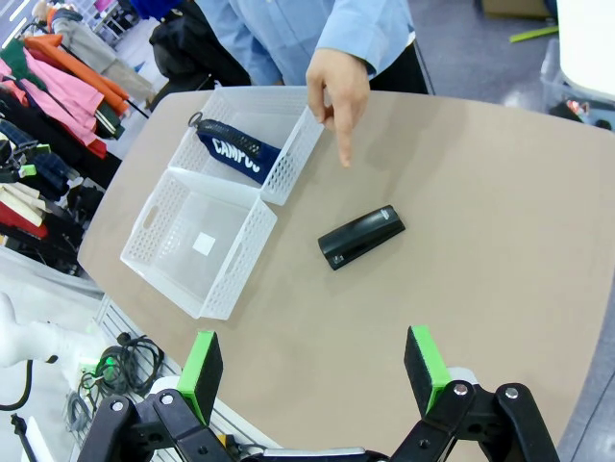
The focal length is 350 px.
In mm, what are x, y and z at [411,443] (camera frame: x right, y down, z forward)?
(28, 55, 80)

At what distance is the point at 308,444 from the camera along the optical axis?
41.6 centimetres

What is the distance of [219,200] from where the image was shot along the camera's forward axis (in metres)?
0.671

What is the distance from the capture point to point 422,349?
0.412 ft

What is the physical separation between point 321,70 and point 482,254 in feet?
1.017

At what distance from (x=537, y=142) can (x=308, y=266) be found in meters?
0.392

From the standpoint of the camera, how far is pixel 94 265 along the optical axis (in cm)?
83.4

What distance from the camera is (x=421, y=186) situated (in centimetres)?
48.4

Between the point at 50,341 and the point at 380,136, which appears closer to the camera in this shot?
the point at 380,136

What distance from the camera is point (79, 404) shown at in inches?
33.93

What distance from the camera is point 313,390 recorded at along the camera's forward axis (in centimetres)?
44.4

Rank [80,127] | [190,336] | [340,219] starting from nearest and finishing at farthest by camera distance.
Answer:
[340,219], [190,336], [80,127]

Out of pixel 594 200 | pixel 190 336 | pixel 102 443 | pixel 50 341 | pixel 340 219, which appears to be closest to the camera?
pixel 102 443

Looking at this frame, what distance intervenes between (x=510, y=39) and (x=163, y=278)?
2075 millimetres

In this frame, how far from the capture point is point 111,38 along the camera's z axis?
180.58 inches

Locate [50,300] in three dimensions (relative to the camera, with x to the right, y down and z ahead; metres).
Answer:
(-1.462, 0.355, 1.577)

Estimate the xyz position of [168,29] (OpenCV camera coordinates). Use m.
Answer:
(-0.944, -1.411, 1.936)

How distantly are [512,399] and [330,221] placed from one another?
1.487 feet

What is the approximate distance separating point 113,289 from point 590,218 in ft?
3.082

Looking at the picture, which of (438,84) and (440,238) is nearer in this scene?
(440,238)

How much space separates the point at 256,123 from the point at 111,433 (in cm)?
69.9

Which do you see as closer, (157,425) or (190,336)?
(157,425)

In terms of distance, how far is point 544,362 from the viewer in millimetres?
323
